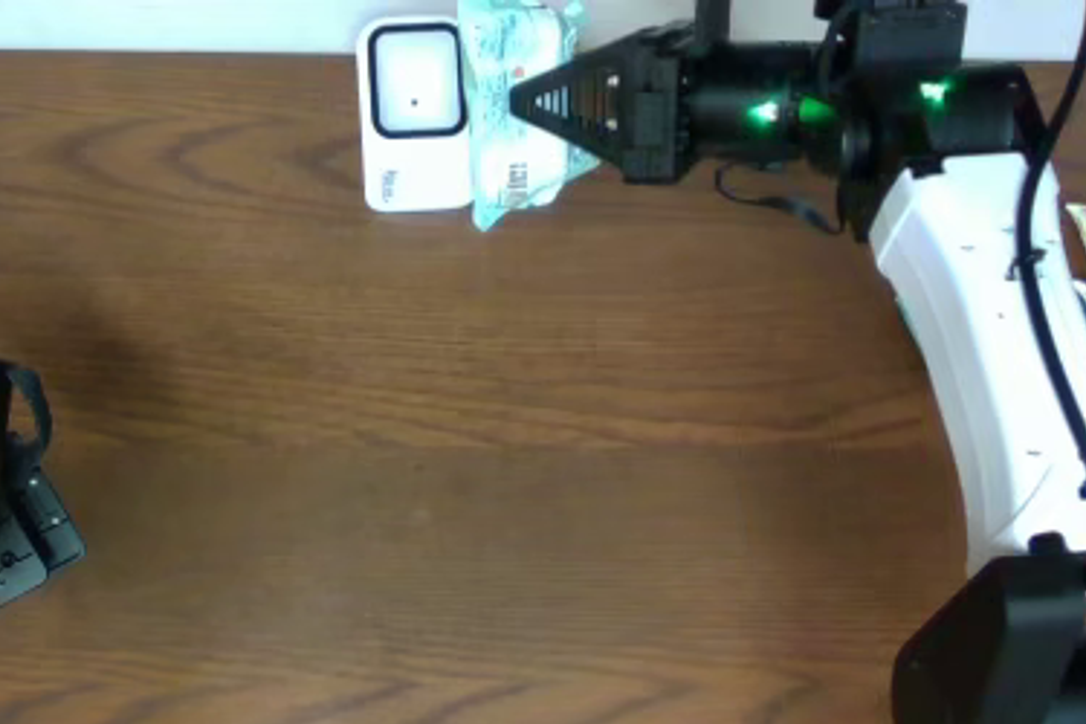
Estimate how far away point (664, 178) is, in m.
0.656
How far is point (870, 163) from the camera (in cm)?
56.7
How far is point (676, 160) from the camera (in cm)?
65.9
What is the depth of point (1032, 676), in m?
0.476
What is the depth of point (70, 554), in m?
0.619
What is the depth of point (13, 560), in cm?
59.3
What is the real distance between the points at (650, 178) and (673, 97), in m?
0.041
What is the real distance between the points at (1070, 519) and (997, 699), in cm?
7.0
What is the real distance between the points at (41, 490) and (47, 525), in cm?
1.6
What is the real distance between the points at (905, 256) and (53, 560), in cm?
39.9
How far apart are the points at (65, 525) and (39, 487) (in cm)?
2.1
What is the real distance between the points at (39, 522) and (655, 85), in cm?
36.1
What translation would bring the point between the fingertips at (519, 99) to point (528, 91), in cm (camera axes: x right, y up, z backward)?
0.4, 0.2, 0.9
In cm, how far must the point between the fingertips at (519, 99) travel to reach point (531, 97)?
1.0
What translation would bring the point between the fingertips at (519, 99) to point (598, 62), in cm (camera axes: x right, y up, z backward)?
3.5, 0.6, 4.4
